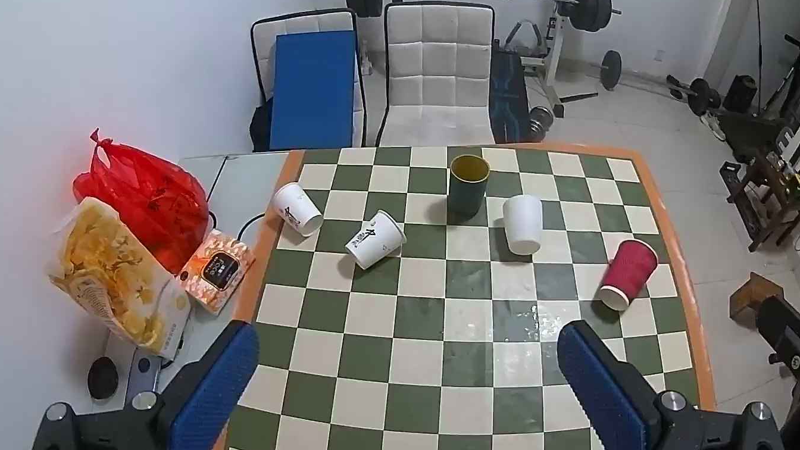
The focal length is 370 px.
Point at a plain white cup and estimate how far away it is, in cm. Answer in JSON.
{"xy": [521, 211], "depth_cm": 61.6}
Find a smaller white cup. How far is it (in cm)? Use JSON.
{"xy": [378, 237], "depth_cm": 60.1}
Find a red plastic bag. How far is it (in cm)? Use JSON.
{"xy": [163, 205], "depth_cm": 57.2}
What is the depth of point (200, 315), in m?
0.57
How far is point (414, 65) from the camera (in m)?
1.28
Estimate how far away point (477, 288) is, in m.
0.60
